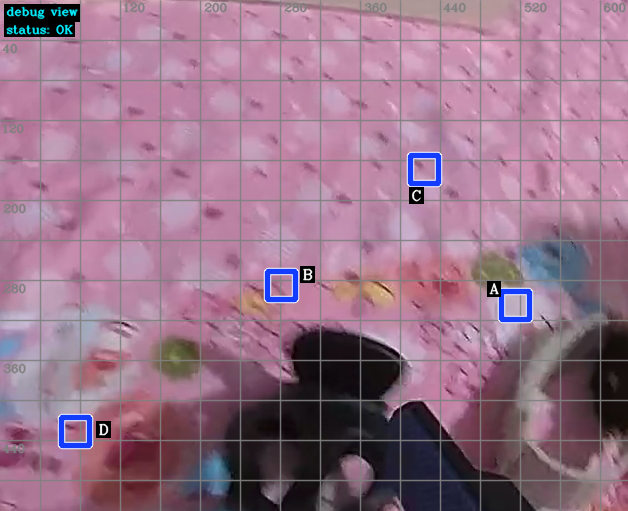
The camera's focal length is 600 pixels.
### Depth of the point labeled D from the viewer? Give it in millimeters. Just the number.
153

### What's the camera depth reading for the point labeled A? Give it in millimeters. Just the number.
228

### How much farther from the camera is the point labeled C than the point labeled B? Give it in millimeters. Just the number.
59

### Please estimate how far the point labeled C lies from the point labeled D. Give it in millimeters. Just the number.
179

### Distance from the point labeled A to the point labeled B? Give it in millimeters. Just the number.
95

